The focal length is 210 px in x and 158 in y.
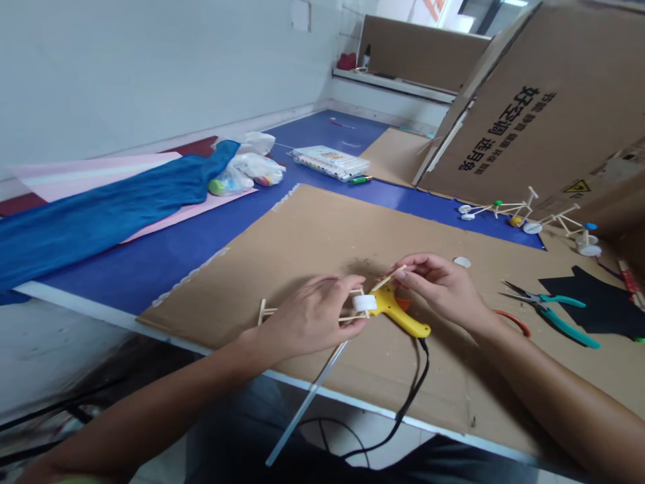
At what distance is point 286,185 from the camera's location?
0.600 meters

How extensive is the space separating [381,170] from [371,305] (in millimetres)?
617

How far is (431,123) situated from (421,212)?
903 mm

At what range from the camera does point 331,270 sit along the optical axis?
37.5 cm

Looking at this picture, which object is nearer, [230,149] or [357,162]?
[230,149]

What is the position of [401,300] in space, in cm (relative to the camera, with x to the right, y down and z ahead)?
(13.0, 12.7, 32.8)

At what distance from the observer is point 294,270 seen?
1.218 feet

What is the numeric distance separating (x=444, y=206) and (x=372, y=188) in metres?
0.228

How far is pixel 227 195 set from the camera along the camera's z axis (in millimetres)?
515

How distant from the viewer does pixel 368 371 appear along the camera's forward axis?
0.270 metres

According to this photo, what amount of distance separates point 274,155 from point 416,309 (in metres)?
0.697

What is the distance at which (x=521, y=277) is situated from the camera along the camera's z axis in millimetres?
393

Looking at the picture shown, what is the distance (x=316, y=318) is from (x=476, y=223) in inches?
22.55

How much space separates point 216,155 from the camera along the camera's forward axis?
52.8 centimetres

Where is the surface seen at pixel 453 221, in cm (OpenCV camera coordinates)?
(36.6, -7.4, 54.2)

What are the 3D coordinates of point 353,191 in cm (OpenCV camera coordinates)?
(9.4, -19.6, 60.9)

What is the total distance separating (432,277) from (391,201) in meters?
0.403

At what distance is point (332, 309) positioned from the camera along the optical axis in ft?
0.752

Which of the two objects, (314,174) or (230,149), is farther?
(314,174)

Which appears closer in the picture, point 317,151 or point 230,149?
point 230,149

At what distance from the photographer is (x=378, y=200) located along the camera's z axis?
0.590 meters
